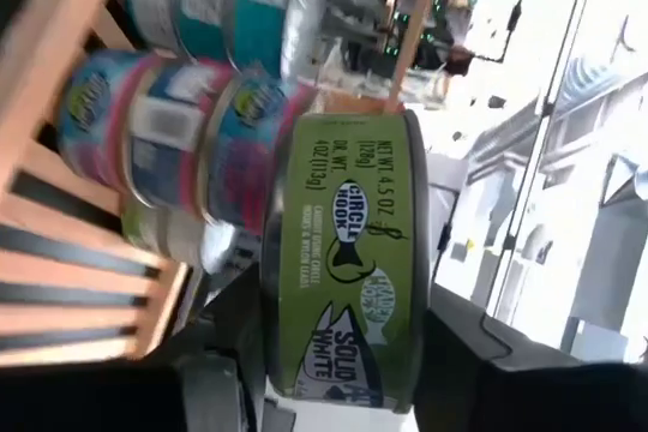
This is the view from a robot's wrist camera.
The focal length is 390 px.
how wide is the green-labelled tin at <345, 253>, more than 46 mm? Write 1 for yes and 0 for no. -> 0
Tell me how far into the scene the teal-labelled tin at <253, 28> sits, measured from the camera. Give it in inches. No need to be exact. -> 8
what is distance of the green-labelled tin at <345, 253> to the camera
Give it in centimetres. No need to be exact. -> 8
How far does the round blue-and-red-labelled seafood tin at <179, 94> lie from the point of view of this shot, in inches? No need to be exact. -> 7
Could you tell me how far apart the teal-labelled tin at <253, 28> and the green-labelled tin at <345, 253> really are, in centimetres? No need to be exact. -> 16
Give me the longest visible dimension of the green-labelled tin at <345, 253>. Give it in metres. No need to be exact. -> 0.07
